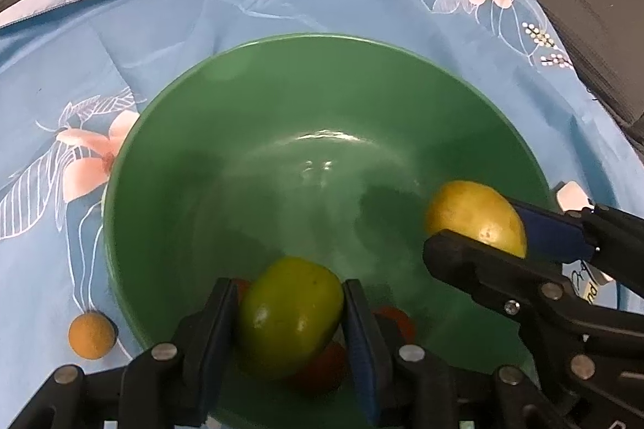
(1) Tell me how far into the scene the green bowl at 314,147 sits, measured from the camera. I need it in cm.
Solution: About 21.8 cm
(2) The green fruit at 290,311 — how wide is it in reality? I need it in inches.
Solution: About 1.2 in
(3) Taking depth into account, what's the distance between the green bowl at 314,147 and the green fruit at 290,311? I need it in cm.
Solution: About 14.0 cm
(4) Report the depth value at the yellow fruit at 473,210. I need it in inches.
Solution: About 4.1 in
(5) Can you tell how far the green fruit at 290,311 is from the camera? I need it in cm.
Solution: About 9.6 cm
